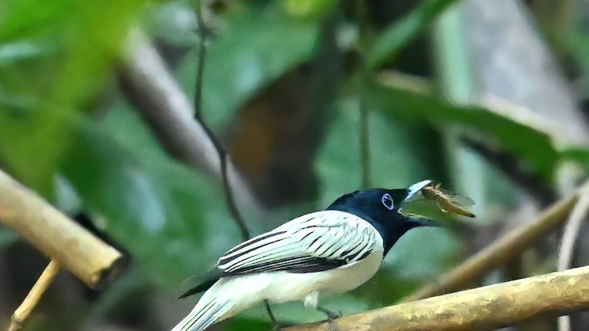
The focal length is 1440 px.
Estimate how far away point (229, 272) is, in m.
0.70
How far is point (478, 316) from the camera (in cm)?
67.3
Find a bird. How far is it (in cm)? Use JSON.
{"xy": [237, 289], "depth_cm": 70.1}
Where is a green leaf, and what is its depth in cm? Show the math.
Location: (466, 119)
Endpoints: (373, 83), (561, 155)
Size in pixels = √((561 - 373)² + (155 - 83)²) = 201 px
Real size ≈ 14.7 cm
Depth = focal length × real size / size in pixels = 1440 × 14.7 / 201 = 105.3 cm
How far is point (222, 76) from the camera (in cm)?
111.3
